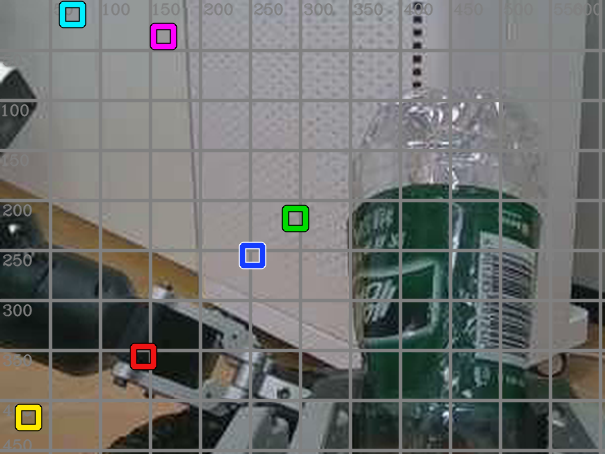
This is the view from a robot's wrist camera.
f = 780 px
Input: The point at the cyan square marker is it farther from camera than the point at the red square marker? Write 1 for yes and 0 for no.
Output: 1
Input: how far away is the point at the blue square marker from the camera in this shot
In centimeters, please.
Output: Around 116.9 centimetres.
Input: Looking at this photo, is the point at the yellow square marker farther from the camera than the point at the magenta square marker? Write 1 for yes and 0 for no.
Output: 0
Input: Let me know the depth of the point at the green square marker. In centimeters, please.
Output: Around 105.4 centimetres.
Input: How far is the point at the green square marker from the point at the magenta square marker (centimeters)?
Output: Around 49.9 centimetres.
